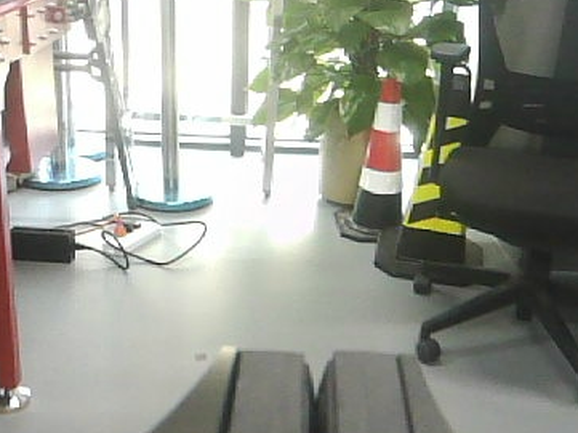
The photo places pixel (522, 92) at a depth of 2.02 meters.
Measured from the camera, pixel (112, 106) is 2.31 meters away.
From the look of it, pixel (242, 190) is 2.97 meters from the camera.
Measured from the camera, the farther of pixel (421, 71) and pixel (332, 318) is pixel (421, 71).
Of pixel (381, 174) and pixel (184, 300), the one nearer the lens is pixel (184, 300).
